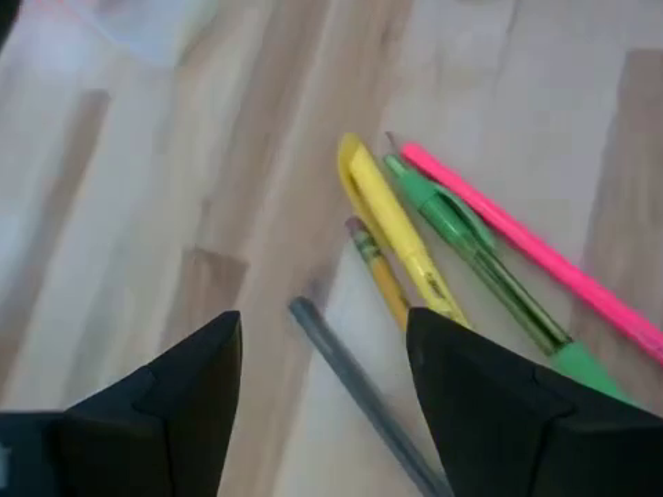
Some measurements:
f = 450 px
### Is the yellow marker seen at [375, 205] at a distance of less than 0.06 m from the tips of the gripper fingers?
No

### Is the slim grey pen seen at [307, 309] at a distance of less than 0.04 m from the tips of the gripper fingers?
No

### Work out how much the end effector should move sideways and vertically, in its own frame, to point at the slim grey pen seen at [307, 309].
Left by 0.002 m, down by 0.034 m

